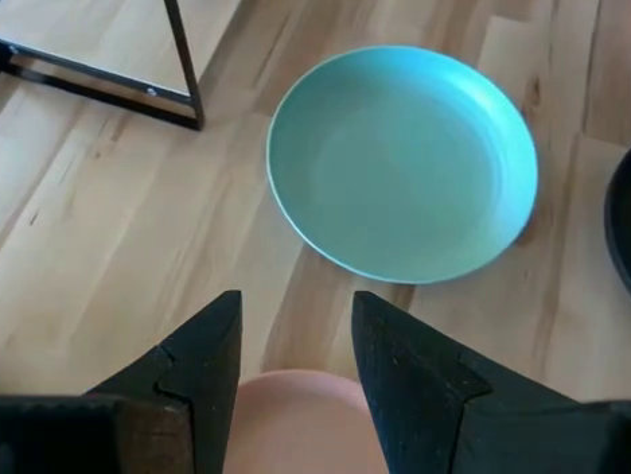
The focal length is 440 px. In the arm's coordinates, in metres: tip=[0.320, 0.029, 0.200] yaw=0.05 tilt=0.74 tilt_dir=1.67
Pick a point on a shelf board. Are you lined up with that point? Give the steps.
Shelf board: at (102, 27)
Going straight down, the gripper lands at: (293, 376)
Gap right in the picture ~ -0.151 m
Gap up in the picture ~ 0.270 m
Picture right, in the arm's axes = (cos(yaw), sin(yaw)) = (cos(0.05), sin(0.05)) = (0.999, 0.050)
Picture up, in the arm's axes = (-sin(yaw), cos(yaw)) = (-0.050, 0.999)
Move = gap right * picture right + gap up * picture up = -0.151 * (0.999, 0.050) + 0.270 * (-0.050, 0.999) = (-0.164, 0.262) m
Target = tip + move = (0.320, 0.029) + (-0.164, 0.262) = (0.156, 0.291) m
Distance to move = sqrt((-0.164)**2 + 0.262**2) = 0.309 m
Lined up (within 0.02 m)? 0.309 >= 0.02, so no
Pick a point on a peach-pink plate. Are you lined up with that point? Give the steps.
Peach-pink plate: at (303, 432)
Going straight down, the gripper lands at: (293, 376)
Gap right in the picture ~ 0.006 m
Gap up in the picture ~ -0.036 m
Picture right, in the arm's axes = (cos(yaw), sin(yaw)) = (cos(0.05), sin(0.05)) = (0.999, 0.050)
Picture up, in the arm's axes = (-sin(yaw), cos(yaw)) = (-0.050, 0.999)
Move = gap right * picture right + gap up * picture up = 0.006 * (0.999, 0.050) + (-0.036) * (-0.050, 0.999) = (0.008, -0.036) m
Target = tip + move = (0.320, 0.029) + (0.008, -0.036) = (0.328, -0.007) m
Distance to move = sqrt(0.008**2 + (-0.036)**2) = 0.037 m
Lined up (within 0.02 m)? 0.037 >= 0.02, so no
